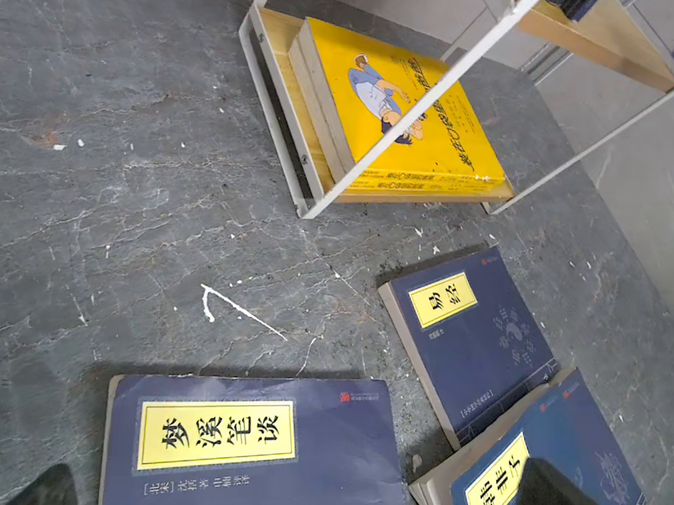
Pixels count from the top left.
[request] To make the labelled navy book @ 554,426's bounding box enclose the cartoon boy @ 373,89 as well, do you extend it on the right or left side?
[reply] left
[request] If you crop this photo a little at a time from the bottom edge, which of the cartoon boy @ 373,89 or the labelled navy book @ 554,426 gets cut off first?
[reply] the labelled navy book
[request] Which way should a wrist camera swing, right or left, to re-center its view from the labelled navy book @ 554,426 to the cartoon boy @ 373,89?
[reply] left
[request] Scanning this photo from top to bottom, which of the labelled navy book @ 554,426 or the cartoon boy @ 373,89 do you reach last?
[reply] the labelled navy book
